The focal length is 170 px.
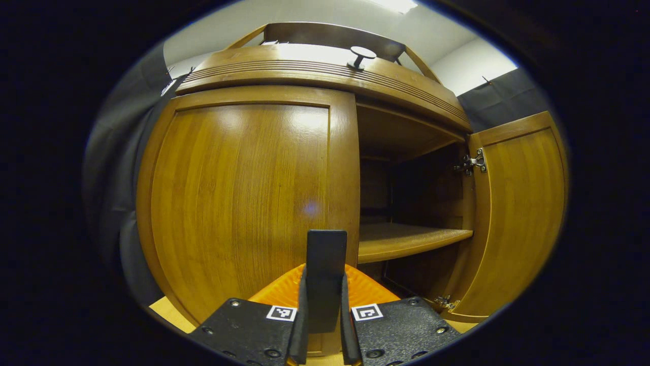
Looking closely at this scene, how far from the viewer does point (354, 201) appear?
6.50 inches

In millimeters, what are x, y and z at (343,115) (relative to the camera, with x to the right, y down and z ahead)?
(23, -95, 175)

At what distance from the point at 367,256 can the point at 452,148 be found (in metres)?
0.353

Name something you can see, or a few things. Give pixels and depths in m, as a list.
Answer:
- dark door handle [326, 259]: 0.115 m

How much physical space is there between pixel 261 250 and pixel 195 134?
0.164 m

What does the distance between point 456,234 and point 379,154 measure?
0.329 metres

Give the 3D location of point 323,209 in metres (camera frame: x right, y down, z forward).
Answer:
(-0.001, 0.025, 0.157)

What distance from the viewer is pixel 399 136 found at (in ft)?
0.963

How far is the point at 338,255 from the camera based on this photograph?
0.116 m

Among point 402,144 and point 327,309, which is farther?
point 402,144

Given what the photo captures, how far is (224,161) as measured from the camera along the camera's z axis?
14.2cm

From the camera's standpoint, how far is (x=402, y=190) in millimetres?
525

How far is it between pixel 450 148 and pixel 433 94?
0.162 m

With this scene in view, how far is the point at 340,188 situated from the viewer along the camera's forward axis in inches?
6.47

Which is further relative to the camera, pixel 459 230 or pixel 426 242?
pixel 459 230

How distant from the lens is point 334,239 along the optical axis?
0.394 feet

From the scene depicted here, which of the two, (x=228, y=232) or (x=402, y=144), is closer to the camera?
(x=228, y=232)

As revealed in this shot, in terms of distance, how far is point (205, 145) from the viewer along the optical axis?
0.454 feet
